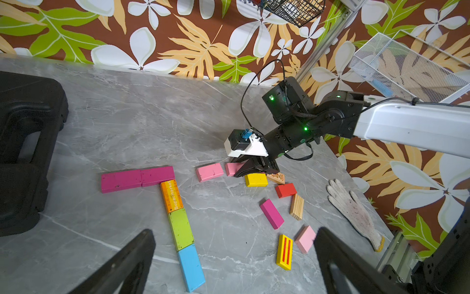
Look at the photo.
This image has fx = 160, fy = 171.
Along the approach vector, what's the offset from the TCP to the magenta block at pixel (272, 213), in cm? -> Approximately 22.1 cm.
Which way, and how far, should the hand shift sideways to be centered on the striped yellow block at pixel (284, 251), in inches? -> Best guess: 4.3 in to the right.
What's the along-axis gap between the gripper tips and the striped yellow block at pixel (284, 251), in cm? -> About 15.9 cm.
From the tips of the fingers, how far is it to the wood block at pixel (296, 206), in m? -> approx 0.402 m
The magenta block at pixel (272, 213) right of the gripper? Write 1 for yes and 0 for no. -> 1
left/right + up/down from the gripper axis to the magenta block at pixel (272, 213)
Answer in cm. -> Move the gripper 9.2 cm to the right and 22.7 cm down.
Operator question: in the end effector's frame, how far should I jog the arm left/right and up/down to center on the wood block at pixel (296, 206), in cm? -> Aligning the claw with the wood block at pixel (296, 206) in the gripper frame takes 17.0 cm to the right and 25.0 cm down.
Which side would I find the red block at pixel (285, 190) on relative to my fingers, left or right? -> Pretty sure it's right.
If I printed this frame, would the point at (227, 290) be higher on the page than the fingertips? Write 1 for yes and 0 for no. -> 0.
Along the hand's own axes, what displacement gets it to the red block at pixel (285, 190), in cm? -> In the end effector's own frame, reaching the red block at pixel (285, 190) takes a move of 14.4 cm to the right, 22.2 cm down and 29.1 cm forward.
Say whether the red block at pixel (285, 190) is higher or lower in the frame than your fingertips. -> The red block at pixel (285, 190) is higher in the frame.
